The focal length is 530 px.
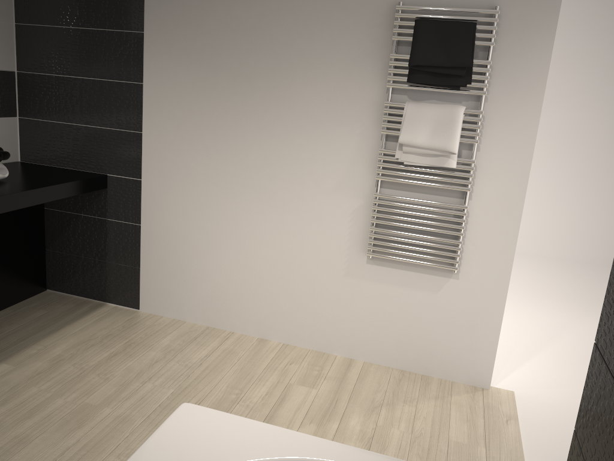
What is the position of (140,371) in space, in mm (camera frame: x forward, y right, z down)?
(2693, -846, 801)

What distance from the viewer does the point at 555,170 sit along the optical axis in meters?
5.27

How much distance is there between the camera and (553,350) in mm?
3355

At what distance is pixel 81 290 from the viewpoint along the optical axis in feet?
11.4

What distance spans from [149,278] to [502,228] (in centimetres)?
209

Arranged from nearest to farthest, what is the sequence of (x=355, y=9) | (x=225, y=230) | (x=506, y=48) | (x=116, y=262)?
(x=506, y=48)
(x=355, y=9)
(x=225, y=230)
(x=116, y=262)

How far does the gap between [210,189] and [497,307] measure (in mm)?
1685

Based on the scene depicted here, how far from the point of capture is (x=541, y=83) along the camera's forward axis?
8.06ft

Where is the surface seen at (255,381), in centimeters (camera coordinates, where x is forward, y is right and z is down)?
(269, -26, 85)

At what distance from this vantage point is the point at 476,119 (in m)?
2.53

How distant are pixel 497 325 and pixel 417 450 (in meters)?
0.81

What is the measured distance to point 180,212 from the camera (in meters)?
3.14

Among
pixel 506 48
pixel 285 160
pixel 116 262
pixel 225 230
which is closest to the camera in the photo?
pixel 506 48

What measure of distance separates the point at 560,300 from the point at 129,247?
10.8ft

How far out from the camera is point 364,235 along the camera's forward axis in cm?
284

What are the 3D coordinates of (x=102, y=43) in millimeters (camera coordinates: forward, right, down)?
(3068, -1182, -977)

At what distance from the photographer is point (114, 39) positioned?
9.98 ft

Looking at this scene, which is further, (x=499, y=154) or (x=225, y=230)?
(x=225, y=230)

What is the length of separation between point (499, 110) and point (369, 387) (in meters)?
1.52

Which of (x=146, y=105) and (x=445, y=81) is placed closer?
(x=445, y=81)

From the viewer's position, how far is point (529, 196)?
17.7 ft

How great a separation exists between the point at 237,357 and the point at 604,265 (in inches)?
163

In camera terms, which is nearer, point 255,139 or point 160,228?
point 255,139
